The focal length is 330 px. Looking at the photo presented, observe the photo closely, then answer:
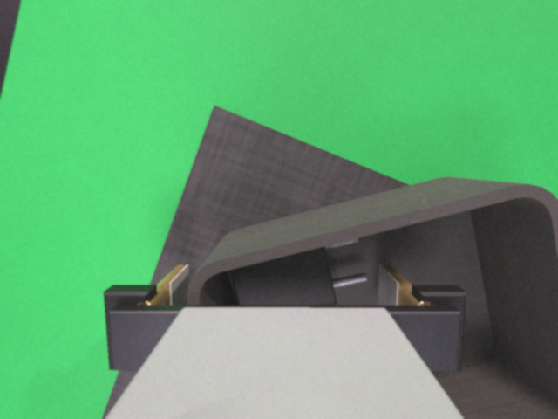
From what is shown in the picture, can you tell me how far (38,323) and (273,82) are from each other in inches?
6.89

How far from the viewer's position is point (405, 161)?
0.165 meters

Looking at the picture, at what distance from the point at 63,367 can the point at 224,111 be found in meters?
0.162

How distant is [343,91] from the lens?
0.525 feet

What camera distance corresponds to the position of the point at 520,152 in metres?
0.164

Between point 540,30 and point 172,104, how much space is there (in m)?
0.176

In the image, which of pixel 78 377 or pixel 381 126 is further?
pixel 78 377

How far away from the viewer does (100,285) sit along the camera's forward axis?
0.574ft

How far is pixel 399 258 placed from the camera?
166mm

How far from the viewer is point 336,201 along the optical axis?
166mm

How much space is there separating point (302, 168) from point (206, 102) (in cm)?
5.6

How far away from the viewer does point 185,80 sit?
0.525 feet

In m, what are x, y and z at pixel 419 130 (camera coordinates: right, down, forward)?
(0.068, -0.038, 0.162)

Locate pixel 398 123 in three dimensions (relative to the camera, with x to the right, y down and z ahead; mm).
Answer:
(58, -42, 162)

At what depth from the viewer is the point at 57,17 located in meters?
0.156

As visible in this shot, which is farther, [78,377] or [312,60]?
[78,377]
